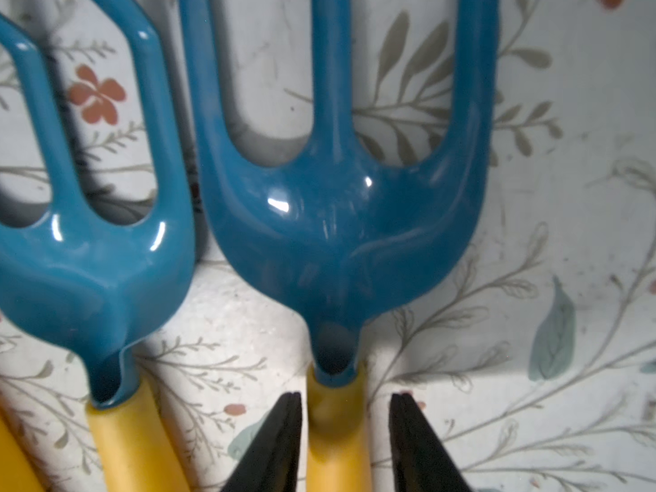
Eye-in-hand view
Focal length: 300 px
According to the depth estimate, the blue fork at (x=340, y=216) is 0.082 meters from the camera.
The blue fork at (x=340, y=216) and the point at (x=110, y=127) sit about 0.068 meters from each other.
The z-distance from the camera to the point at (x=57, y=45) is 0.082 meters.
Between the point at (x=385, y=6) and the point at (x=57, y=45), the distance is 0.084 meters.
